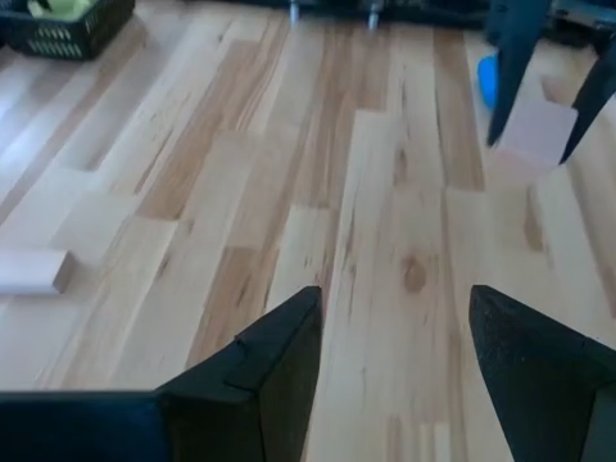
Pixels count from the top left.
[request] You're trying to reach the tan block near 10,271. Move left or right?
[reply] left
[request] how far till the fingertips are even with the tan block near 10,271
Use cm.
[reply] 16.8 centimeters
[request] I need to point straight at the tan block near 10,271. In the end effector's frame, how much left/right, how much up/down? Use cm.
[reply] left by 26.1 centimeters, down by 6.8 centimeters
